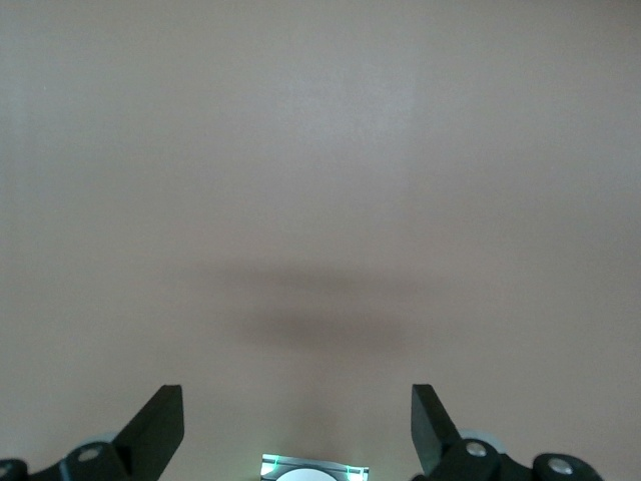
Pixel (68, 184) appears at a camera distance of 59.1 centimetres.
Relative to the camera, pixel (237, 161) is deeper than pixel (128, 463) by 46.8 centimetres.
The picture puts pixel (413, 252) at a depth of 59.7 centimetres.
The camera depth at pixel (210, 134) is 57.2 centimetres.
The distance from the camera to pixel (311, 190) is 58.3 centimetres.
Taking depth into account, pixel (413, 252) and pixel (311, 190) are 18.1 centimetres apart.
